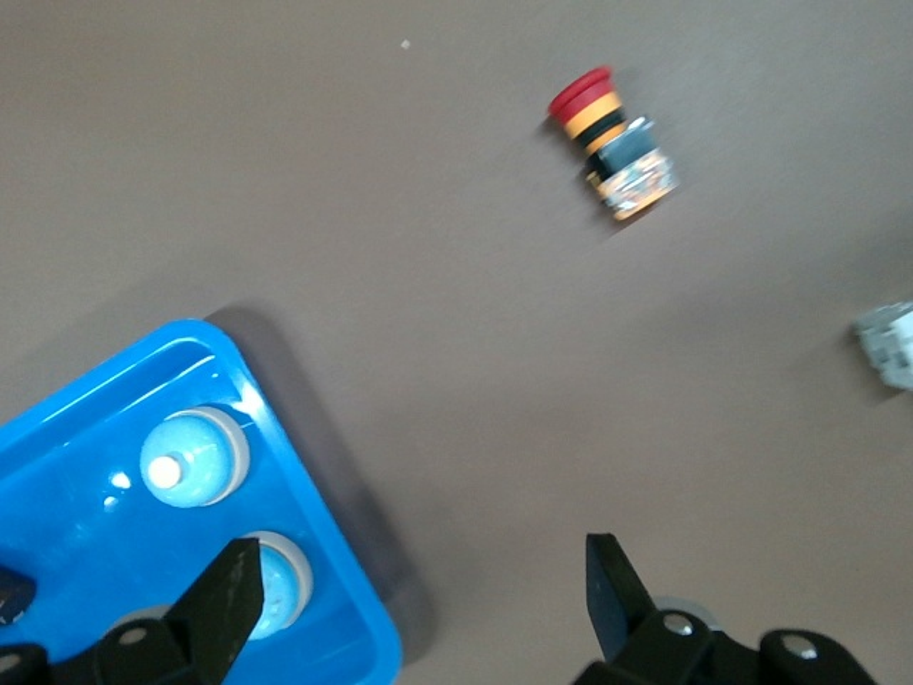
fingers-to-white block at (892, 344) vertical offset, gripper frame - Up 5 cm.
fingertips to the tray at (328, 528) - 19 cm.
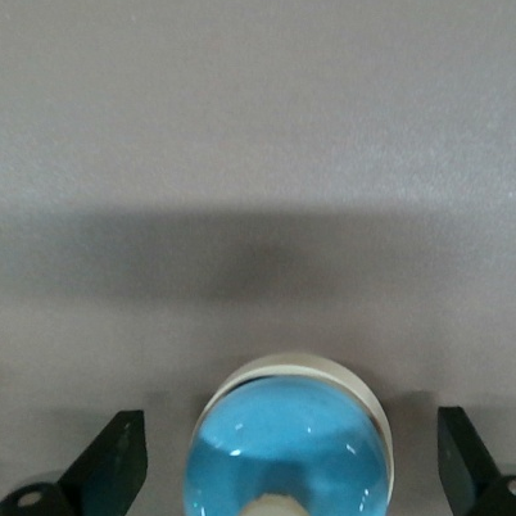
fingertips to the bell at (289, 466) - 4 cm.
